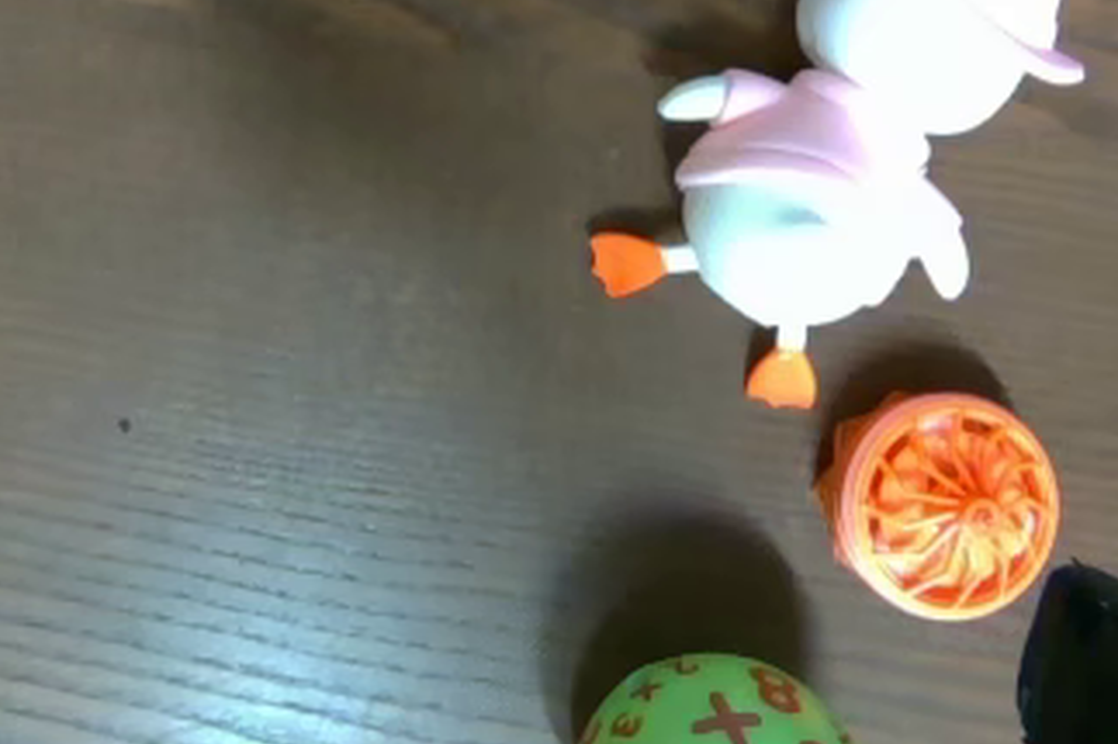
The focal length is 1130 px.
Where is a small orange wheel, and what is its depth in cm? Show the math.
Pixel: (932, 489)
Edges: (825, 506), (1057, 506)
Size in pixels = 1057 − 825 = 232 px
Real size ≈ 5.3 cm
Depth = focal length × real size ÷ size in pixels = 1130 × 5.3 ÷ 232 = 25.8 cm
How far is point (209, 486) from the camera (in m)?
0.272
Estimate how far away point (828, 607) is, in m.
0.279
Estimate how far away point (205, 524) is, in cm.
27.2
